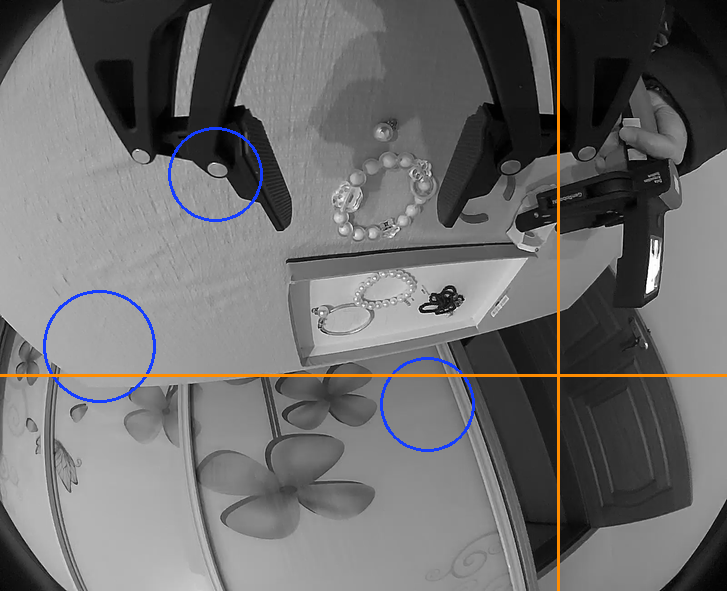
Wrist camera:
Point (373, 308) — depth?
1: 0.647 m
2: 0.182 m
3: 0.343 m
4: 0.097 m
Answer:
3
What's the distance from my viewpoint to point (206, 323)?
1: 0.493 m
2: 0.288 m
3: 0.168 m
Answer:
2
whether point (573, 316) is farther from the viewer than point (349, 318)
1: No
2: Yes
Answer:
2
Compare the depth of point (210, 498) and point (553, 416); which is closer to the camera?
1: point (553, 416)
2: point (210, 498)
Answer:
2
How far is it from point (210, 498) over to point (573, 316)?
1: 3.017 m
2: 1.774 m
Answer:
2
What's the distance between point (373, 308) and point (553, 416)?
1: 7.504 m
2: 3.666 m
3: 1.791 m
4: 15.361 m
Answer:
3
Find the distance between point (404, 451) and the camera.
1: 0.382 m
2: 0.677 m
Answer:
2
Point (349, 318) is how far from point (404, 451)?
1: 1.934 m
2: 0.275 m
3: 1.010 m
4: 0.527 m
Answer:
4
